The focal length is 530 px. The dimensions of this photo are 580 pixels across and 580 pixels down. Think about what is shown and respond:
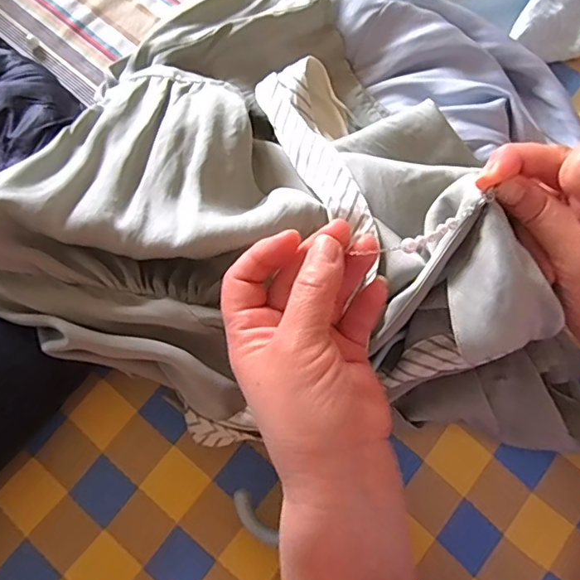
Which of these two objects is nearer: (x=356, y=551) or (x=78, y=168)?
(x=356, y=551)

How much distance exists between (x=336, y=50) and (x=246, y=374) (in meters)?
0.259

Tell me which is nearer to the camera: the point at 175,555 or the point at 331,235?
the point at 331,235

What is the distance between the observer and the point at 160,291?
297mm

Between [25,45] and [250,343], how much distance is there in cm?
33.1

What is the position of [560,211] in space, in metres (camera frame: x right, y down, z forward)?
(0.128, -0.037, 0.248)

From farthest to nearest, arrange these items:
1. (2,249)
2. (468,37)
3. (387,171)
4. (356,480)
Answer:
(468,37) → (387,171) → (2,249) → (356,480)

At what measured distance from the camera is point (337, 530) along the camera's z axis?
0.227 metres

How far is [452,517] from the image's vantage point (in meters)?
0.339

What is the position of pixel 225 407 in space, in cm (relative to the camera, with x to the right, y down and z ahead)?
(-3.4, 6.2, 28.8)

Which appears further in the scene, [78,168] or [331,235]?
[78,168]

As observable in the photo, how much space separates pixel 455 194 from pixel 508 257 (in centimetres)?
5.2

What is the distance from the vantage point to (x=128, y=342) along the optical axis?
283 mm

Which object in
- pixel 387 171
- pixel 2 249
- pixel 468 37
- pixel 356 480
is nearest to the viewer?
pixel 356 480

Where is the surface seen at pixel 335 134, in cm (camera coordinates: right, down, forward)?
(3.3, -11.0, 36.6)

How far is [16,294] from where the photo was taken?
28.3 cm

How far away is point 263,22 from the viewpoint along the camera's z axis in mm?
364

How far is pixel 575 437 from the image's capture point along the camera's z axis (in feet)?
1.041

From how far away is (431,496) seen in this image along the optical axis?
340 millimetres

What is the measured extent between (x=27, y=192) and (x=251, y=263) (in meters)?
0.123

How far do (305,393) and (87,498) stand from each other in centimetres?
19.2

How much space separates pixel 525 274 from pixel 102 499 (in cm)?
27.9

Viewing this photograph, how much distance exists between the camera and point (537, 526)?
33.9 cm
